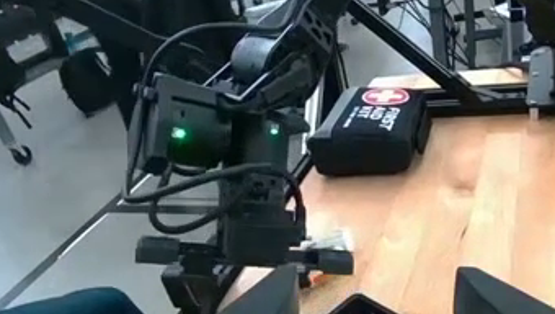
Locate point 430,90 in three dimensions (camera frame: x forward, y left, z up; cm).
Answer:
(85.1, -24.9, 10.7)

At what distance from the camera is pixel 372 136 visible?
26.20 inches

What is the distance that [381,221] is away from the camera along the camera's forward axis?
1.957 feet

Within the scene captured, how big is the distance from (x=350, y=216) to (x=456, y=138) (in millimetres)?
220

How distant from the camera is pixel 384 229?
1.908ft

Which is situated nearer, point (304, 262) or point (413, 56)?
point (304, 262)

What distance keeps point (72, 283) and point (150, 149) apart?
1.971 m

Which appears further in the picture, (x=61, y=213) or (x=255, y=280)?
(x=61, y=213)

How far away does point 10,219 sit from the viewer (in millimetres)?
2830

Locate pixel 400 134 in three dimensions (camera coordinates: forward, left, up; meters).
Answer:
(0.662, -0.156, 0.028)

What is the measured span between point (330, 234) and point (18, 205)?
2.775m

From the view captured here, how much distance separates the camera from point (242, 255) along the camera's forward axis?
41.8cm

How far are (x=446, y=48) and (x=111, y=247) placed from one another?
1.614 metres

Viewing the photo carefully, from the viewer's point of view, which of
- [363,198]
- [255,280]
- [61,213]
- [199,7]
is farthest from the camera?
[61,213]

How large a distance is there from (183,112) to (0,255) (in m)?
2.453

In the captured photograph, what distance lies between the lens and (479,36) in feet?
10.427

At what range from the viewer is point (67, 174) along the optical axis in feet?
10.437

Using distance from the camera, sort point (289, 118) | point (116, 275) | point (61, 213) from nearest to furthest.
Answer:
point (289, 118) < point (116, 275) < point (61, 213)

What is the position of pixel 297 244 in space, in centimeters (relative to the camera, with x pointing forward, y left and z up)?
(41.9, -1.7, -6.9)

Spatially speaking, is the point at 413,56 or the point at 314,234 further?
the point at 413,56

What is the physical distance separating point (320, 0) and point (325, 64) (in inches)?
2.07

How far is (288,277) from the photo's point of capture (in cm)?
9.8

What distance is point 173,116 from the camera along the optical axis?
415mm
